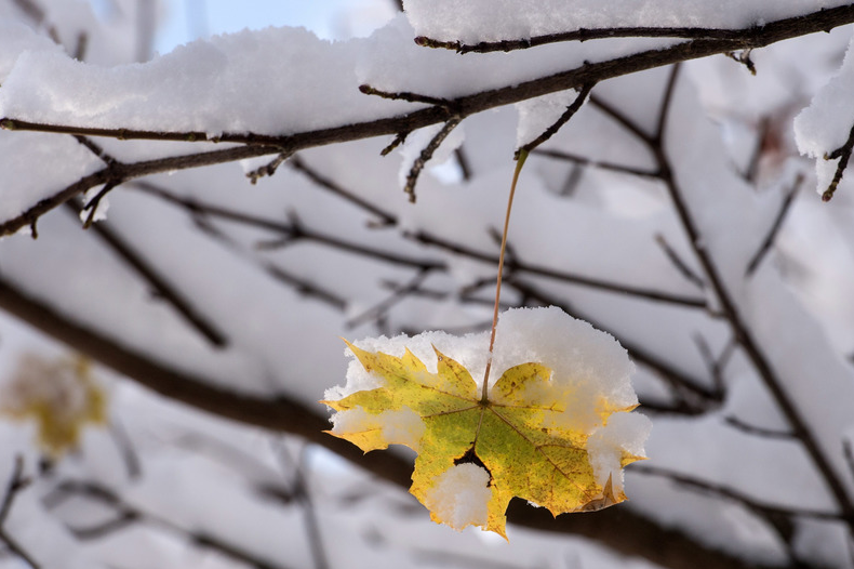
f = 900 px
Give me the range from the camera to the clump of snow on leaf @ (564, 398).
About 30.6 cm.

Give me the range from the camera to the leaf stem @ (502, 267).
About 36.0 cm.

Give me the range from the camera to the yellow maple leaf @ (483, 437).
About 32.1 cm.

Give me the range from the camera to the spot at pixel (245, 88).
About 36.3 cm.

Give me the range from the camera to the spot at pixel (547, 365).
About 31.2 cm.

